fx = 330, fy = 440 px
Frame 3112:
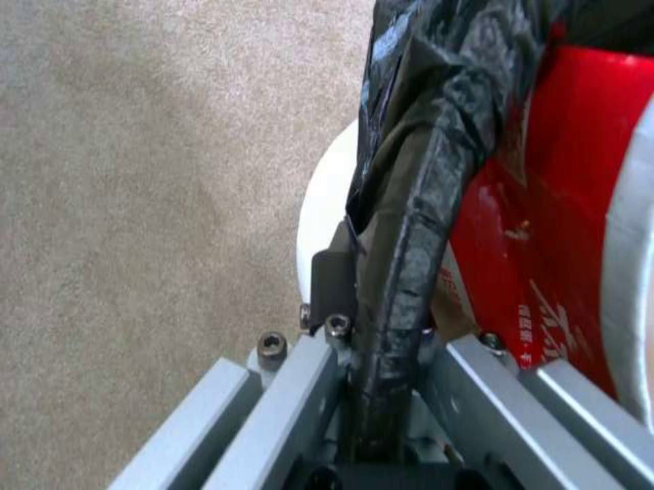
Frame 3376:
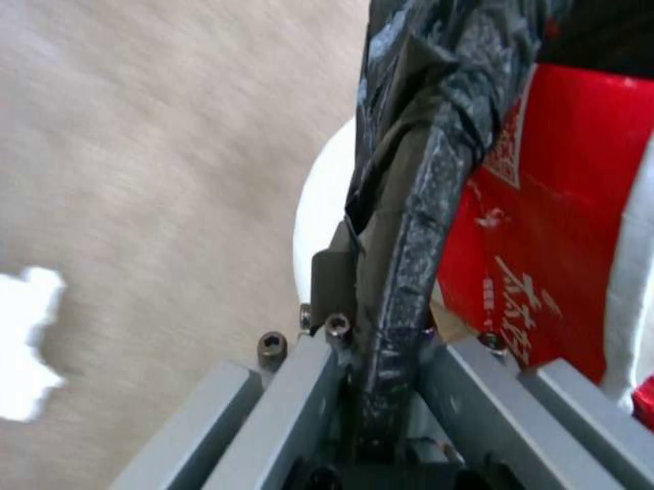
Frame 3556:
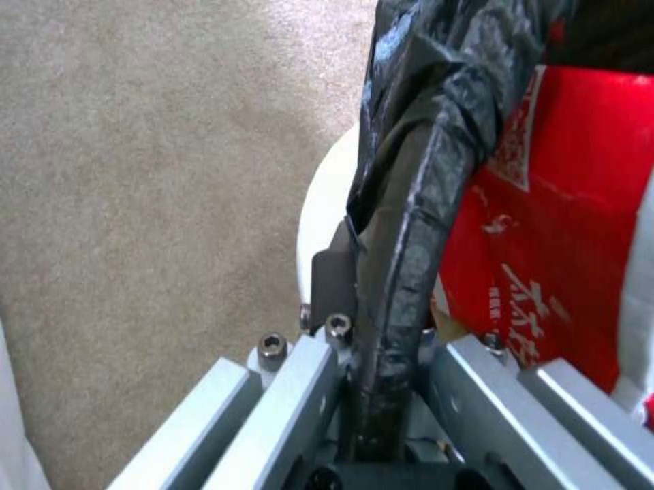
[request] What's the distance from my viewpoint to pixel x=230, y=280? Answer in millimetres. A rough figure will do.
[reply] 436 millimetres
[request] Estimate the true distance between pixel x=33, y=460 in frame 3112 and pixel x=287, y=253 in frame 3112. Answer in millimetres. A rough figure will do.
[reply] 315 millimetres
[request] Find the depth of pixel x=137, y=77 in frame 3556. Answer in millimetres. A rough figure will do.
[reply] 466 millimetres
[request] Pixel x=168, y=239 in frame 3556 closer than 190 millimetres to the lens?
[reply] no
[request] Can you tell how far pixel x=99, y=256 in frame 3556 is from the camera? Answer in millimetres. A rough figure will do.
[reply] 390 millimetres
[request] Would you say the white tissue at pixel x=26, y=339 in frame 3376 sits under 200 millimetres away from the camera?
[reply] no
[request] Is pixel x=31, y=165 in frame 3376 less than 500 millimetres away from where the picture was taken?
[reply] yes
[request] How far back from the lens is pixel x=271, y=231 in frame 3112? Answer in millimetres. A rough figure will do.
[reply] 473 millimetres
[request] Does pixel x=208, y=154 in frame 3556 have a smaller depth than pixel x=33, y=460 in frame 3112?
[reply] no
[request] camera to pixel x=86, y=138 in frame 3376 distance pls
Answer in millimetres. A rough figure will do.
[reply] 342 millimetres
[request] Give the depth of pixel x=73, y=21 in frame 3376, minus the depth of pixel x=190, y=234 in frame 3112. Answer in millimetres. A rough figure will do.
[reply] -89 millimetres
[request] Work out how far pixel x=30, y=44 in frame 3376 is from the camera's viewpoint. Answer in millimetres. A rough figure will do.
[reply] 323 millimetres
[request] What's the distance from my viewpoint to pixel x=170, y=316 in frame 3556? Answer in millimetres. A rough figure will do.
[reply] 399 millimetres
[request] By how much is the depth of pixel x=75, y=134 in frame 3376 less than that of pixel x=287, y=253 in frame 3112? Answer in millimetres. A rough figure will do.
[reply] 136 millimetres
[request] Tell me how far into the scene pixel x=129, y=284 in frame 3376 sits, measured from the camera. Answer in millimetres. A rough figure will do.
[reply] 356 millimetres
